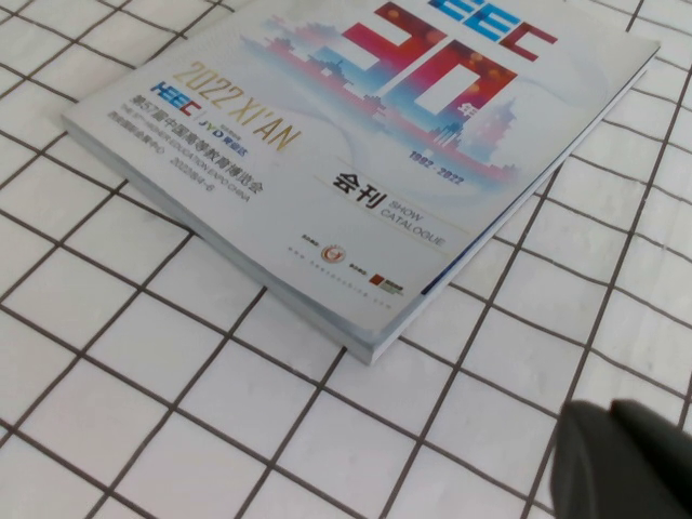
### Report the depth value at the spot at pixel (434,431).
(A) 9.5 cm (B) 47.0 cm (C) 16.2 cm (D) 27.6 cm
D

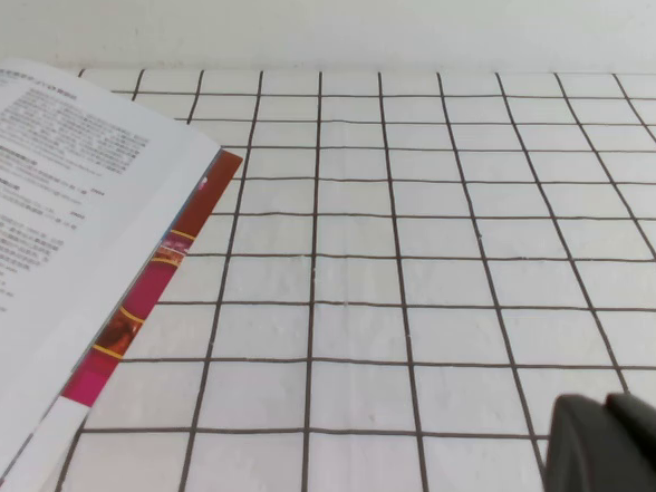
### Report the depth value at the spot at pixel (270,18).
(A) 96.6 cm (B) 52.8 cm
B

